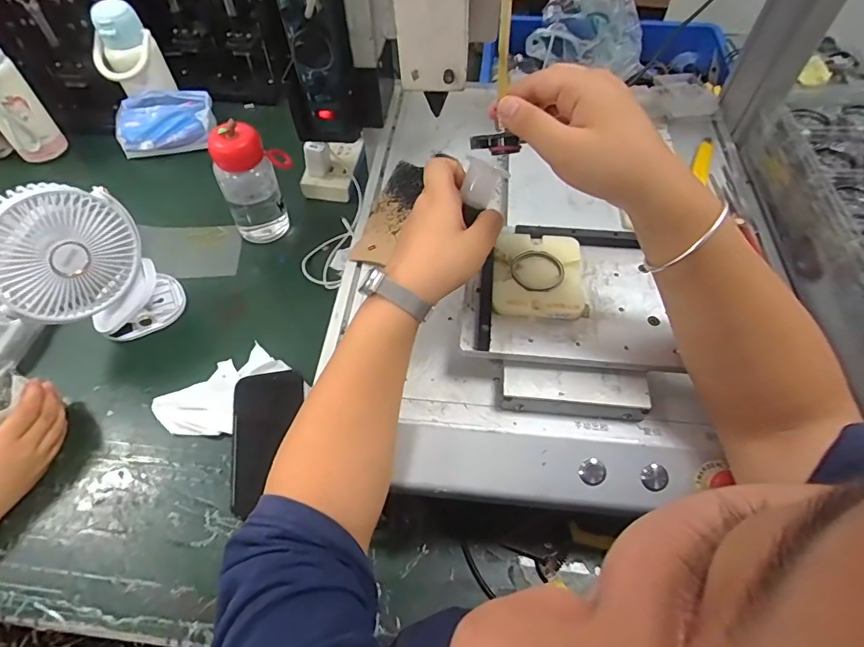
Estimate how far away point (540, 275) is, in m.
0.429
